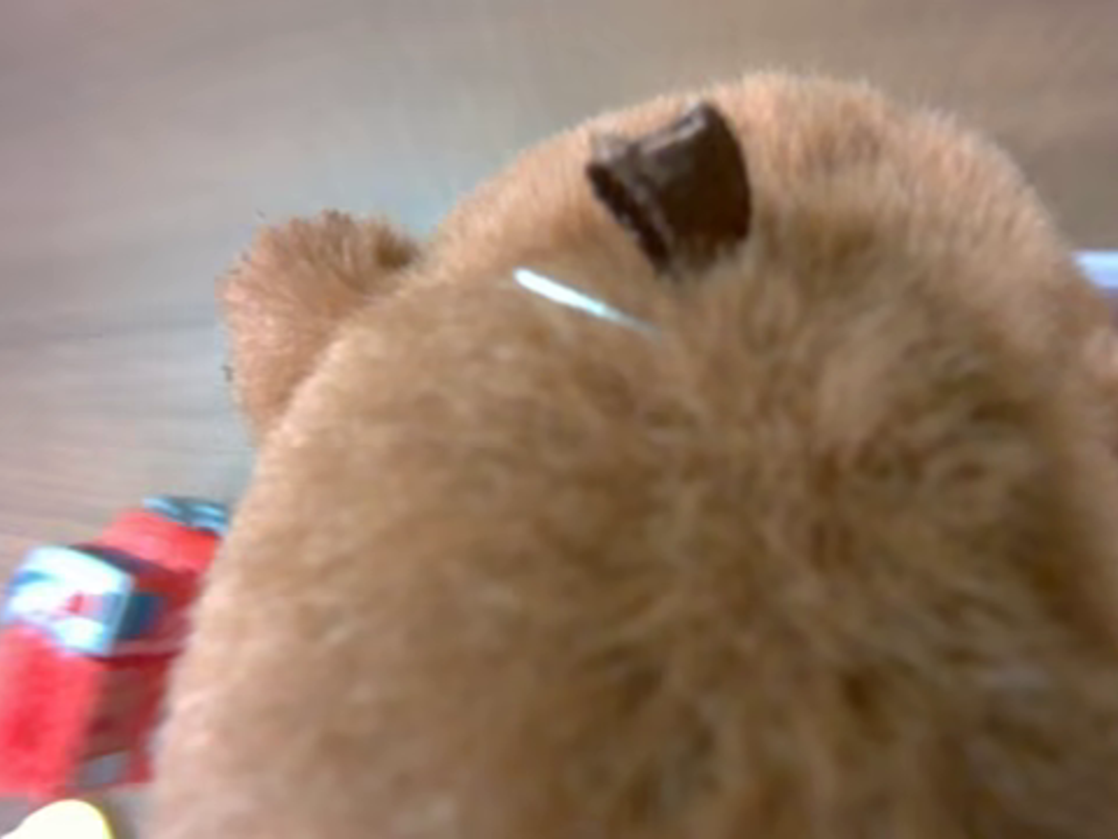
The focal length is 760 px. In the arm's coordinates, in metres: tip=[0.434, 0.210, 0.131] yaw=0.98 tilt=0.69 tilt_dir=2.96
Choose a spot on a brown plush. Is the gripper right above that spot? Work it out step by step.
Brown plush: at (825, 560)
Spot straight below the gripper: (653, 694)
Gap right in the image ≈ 0.025 m
Gap up in the image ≈ 0.016 m
Image right, in the arm's axes = (cos(yaw), sin(yaw)) = (cos(0.98), sin(0.98)) = (0.557, 0.830)
Image up, in the arm's axes = (-sin(yaw), cos(yaw)) = (-0.830, 0.557)
Move = gap right · image right + gap up · image up = 0.025 · (0.557, 0.830) + 0.016 · (-0.830, 0.557) = (0.001, 0.030) m
Target = tip + move = (0.434, 0.210) + (0.001, 0.030) = (0.435, 0.240) m
Distance to move = √(0.001² + 0.030²) = 0.030 m
Lined up (within 0.02 m)? 0.030 ≥ 0.02, so no
